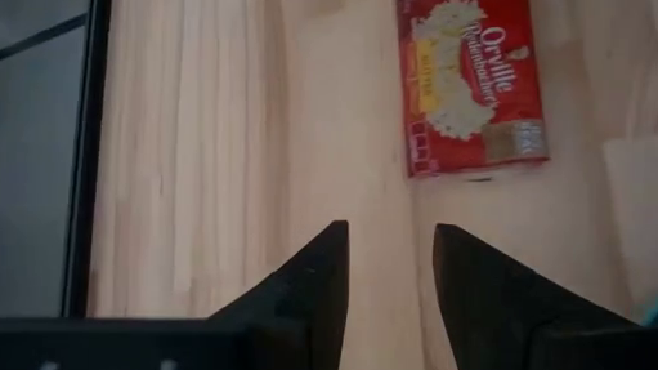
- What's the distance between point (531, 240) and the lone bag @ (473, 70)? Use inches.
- 5.2 in
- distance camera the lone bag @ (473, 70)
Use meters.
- 0.307 m
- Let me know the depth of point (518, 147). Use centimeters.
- 28.2 cm
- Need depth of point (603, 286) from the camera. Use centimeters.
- 25.7 cm
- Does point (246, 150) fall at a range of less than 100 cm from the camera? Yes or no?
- yes
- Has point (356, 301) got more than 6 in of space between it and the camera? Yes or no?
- yes
